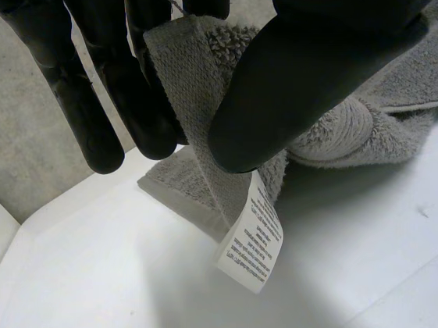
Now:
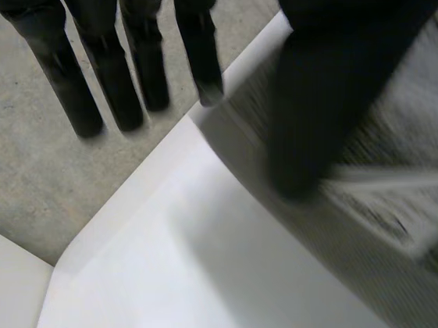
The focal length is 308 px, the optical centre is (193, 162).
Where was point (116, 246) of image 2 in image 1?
[77, 219]
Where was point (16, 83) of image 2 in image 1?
[32, 74]
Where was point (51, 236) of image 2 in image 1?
[25, 199]
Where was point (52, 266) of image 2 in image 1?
[19, 224]
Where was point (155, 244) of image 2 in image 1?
[105, 223]
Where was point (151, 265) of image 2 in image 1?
[97, 236]
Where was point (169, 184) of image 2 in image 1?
[128, 185]
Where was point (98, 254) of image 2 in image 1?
[62, 222]
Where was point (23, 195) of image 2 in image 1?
[11, 161]
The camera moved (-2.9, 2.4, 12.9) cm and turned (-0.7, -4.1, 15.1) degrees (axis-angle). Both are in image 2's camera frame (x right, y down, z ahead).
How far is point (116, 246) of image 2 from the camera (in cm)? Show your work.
In image 1: (77, 219)
Lens distortion: small
Without the rotation = (77, 219) rotated by (0.7, 4.1, -15.1) degrees = (119, 239)
Parallax in y = 239 − 246 = -7 px, too small to triangulate
Depth ≈ 33.7 cm
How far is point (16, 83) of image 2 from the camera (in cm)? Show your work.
In image 1: (32, 74)
Lens distortion: small
Without the rotation = (32, 74) rotated by (0.7, 4.1, -15.1) degrees = (42, 114)
Parallax in y = 114 − 83 = 31 px
Pixels from centre = 114 − 162 = -48 px
Depth = (focal length × move down − pixels from centre × move ahead) ÷ parallax = (308 × 2.4 − (-48) × 12.9) ÷ 31 = (739.2 − (-619.2)) ÷ 31 = 1358.4 ÷ 31 = 43.8 cm
